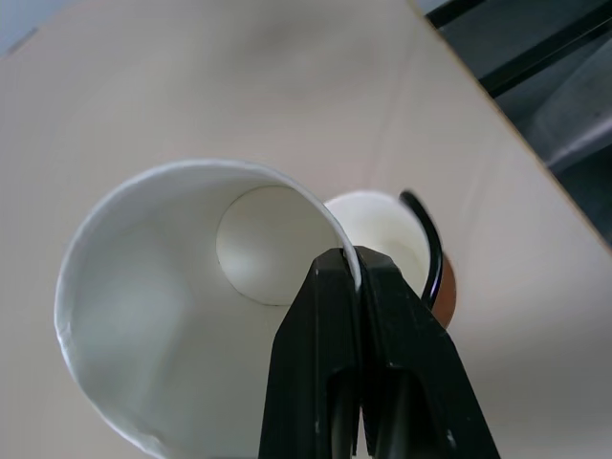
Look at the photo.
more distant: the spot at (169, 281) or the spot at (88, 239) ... spot at (169, 281)
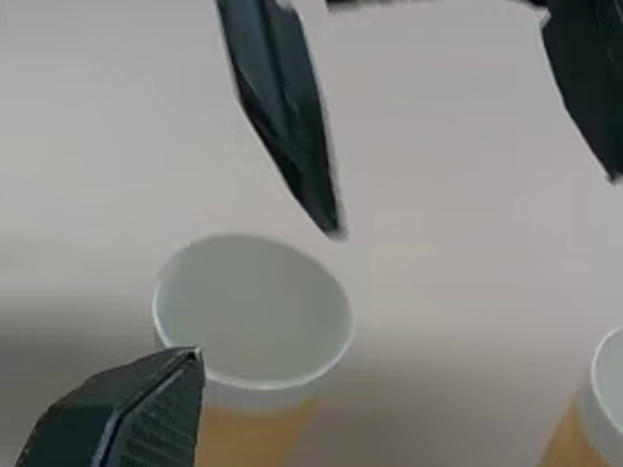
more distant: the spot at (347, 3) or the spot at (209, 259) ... spot at (209, 259)
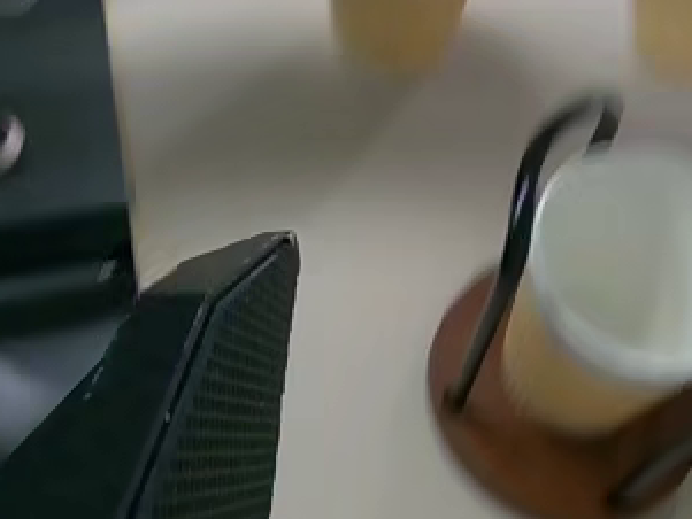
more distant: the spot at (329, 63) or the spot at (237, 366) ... spot at (329, 63)
